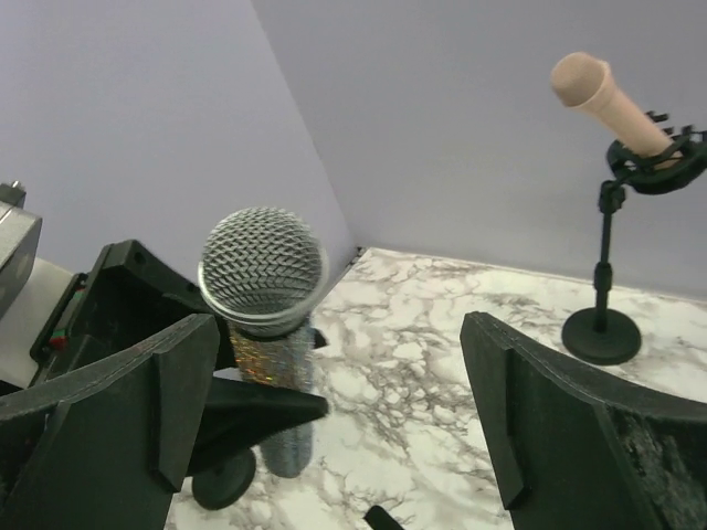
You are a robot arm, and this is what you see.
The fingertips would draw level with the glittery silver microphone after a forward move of 0.026 meters.
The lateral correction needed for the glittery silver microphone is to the left.
